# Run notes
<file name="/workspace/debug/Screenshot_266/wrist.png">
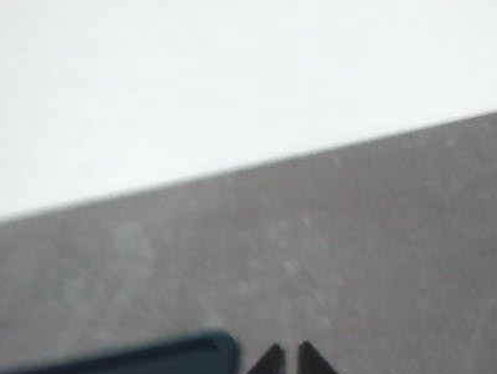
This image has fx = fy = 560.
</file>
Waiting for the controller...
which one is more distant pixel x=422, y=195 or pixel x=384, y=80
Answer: pixel x=384, y=80
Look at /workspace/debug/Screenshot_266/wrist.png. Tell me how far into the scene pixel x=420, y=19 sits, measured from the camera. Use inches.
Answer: about 26 inches
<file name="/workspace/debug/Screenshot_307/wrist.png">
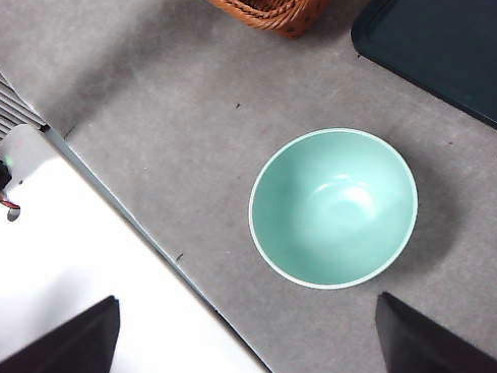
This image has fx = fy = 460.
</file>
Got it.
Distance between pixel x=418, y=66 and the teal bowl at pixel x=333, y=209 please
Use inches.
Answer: about 6 inches
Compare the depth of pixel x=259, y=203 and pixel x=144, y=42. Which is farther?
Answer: pixel x=144, y=42
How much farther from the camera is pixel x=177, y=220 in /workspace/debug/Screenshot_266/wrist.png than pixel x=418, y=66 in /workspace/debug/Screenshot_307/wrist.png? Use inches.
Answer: 10 inches
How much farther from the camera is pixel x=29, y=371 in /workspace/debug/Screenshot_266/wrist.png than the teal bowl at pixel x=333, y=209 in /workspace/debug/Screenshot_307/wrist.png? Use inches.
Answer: 3 inches
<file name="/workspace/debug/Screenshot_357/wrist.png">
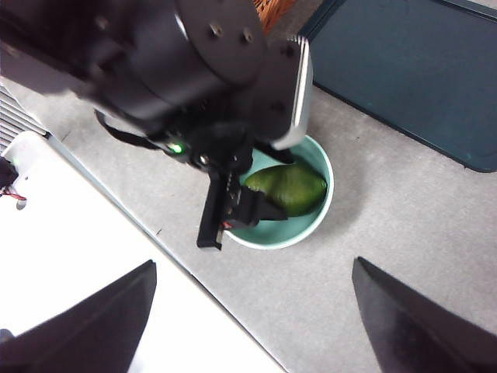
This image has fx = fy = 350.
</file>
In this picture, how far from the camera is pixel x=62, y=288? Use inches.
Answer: about 17 inches
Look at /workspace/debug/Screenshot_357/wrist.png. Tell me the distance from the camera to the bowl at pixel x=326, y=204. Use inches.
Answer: about 12 inches
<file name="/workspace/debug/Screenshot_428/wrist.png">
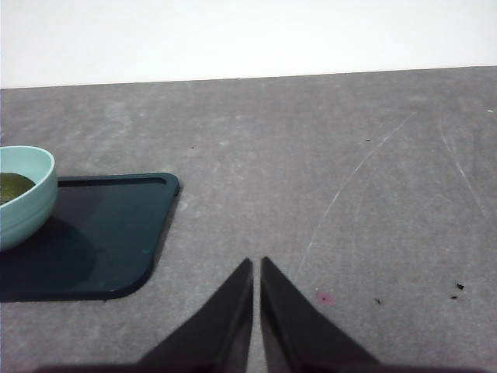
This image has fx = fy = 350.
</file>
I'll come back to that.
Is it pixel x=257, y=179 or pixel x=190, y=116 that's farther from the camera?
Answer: pixel x=190, y=116
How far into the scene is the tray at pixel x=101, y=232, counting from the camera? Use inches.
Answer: about 12 inches
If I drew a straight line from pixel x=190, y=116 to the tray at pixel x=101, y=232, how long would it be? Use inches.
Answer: about 11 inches
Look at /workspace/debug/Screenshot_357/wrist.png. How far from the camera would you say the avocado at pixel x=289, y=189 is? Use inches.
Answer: about 13 inches
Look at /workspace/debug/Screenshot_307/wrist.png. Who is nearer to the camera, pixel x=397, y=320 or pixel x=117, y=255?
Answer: pixel x=397, y=320
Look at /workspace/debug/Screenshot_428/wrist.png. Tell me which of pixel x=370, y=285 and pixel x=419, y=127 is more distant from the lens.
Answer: pixel x=419, y=127
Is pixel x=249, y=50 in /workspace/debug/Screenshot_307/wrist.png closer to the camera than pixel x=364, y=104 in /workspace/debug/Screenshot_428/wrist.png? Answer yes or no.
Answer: yes
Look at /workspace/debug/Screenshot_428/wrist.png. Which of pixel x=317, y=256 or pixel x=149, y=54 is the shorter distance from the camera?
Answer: pixel x=317, y=256
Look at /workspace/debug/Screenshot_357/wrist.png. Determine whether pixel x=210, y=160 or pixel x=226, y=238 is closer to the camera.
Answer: pixel x=210, y=160
